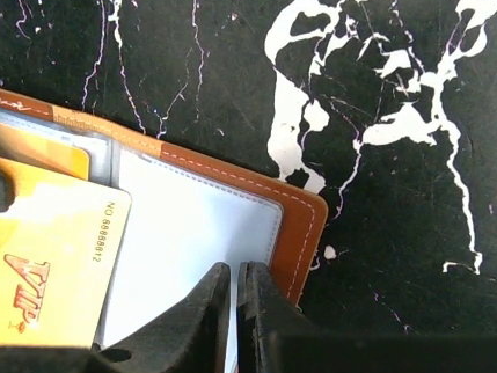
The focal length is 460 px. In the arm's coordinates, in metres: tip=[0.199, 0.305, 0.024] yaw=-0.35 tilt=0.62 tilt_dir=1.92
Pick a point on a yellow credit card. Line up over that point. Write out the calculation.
Yellow credit card: at (15, 144)
Spot straight below the gripper: (239, 264)
Offset right in the picture ≈ -0.080 m
Offset up in the picture ≈ 0.035 m
Picture right, in the arm's axes = (cos(yaw), sin(yaw)) = (cos(-0.35), sin(-0.35)) = (0.939, -0.343)
Picture up, in the arm's axes = (-sin(yaw), cos(yaw)) = (0.343, 0.939)
Move = offset right × picture right + offset up × picture up = -0.080 × (0.939, -0.343) + 0.035 × (0.343, 0.939) = (-0.063, 0.060) m
New position = tip + move = (0.199, 0.305) + (-0.063, 0.060) = (0.136, 0.365) m
Length of the move = √((-0.063)² + 0.060²) = 0.087 m
Lined up already (within 0.02 m)? 0.087 ≥ 0.02, so no
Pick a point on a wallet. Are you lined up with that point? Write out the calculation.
Wallet: at (203, 211)
Spot straight below the gripper: (239, 264)
Offset right in the picture ≈ -0.013 m
Offset up in the picture ≈ 0.018 m
Picture right, in the arm's axes = (cos(yaw), sin(yaw)) = (cos(-0.35), sin(-0.35)) = (0.939, -0.343)
Picture up, in the arm's axes = (-sin(yaw), cos(yaw)) = (0.343, 0.939)
Move = offset right × picture right + offset up × picture up = -0.013 × (0.939, -0.343) + 0.018 × (0.343, 0.939) = (-0.006, 0.021) m
New position = tip + move = (0.199, 0.305) + (-0.006, 0.021) = (0.193, 0.326) m
Length of the move = √((-0.006)² + 0.021²) = 0.022 m
Lined up (within 0.02 m)? 0.022 ≥ 0.02, so no
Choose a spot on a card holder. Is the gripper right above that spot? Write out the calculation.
Card holder: at (302, 209)
Spot straight below the gripper: (239, 264)
Offset right in the picture ≈ 0.019 m
Offset up in the picture ≈ 0.023 m
Picture right, in the arm's axes = (cos(yaw), sin(yaw)) = (cos(-0.35), sin(-0.35)) = (0.939, -0.343)
Picture up, in the arm's axes = (-sin(yaw), cos(yaw)) = (0.343, 0.939)
Move = offset right × picture right + offset up × picture up = 0.019 × (0.939, -0.343) + 0.023 × (0.343, 0.939) = (0.026, 0.015) m
New position = tip + move = (0.199, 0.305) + (0.026, 0.015) = (0.225, 0.320) m
Length of the move = √(0.026² + 0.015²) = 0.030 m
Lined up (within 0.02 m)? 0.030 ≥ 0.02, so no
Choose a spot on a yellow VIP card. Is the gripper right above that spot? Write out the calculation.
Yellow VIP card: at (30, 271)
Spot straight below the gripper: (239, 264)
Offset right in the picture ≈ -0.076 m
Offset up in the picture ≈ -0.011 m
Picture right, in the arm's axes = (cos(yaw), sin(yaw)) = (cos(-0.35), sin(-0.35)) = (0.939, -0.343)
Picture up, in the arm's axes = (-sin(yaw), cos(yaw)) = (0.343, 0.939)
Move = offset right × picture right + offset up × picture up = -0.076 × (0.939, -0.343) + (-0.011) × (0.343, 0.939) = (-0.075, 0.016) m
New position = tip + move = (0.199, 0.305) + (-0.075, 0.016) = (0.124, 0.321) m
Length of the move = √((-0.075)² + 0.016²) = 0.077 m
Lined up (within 0.02 m)? 0.077 ≥ 0.02, so no
